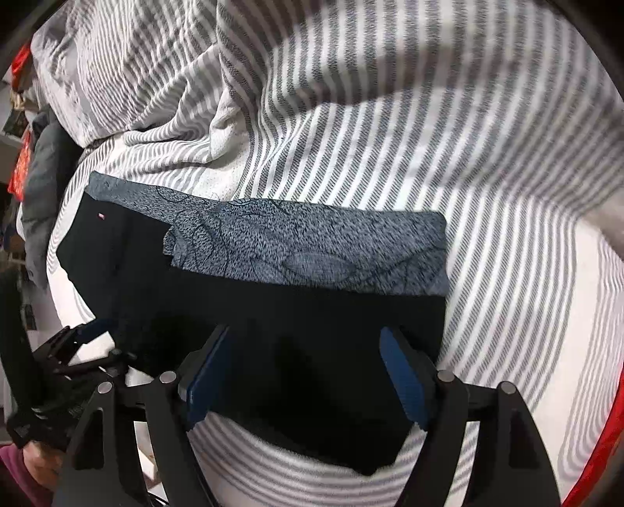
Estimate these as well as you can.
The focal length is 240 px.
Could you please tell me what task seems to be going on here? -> A gripper seems to be handling or folding a piece of dark cloth.
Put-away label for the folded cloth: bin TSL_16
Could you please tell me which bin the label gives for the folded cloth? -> Bin TSL_16
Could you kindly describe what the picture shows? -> A black cloth with a patterned grey section lies on rumpled grey-and-white striped fabric, with black gripper fingers with blue pads in the foreground.
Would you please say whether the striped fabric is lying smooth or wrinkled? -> The striped fabric is wrinkled.
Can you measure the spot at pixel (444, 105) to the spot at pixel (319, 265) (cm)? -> 14.8 centimetres
